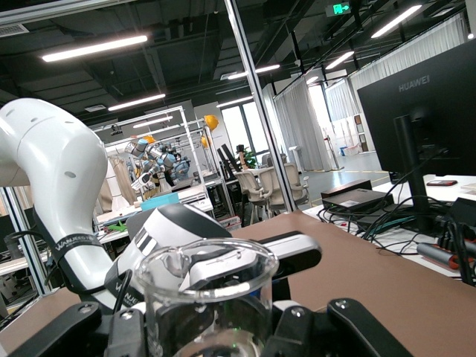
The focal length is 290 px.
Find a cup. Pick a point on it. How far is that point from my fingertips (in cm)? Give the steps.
Where the fingertips would meet: pixel (220, 284), depth ≈ 16.4 cm
Cup: pixel (184, 277), depth ≈ 12.4 cm
Forward = object depth - fingertip depth = 12.4 - 16.4 = -4.0 cm
Right of the fingertips ≈ -1.3 cm
Down from the fingertips ≈ -1.8 cm
Total distance = √(forward² + right² + down²) = √((-4.0)² + (-1.3)² + (-1.8)²) = 4.6 cm
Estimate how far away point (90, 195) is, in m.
0.464
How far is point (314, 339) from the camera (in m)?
0.097
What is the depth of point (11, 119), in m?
0.467
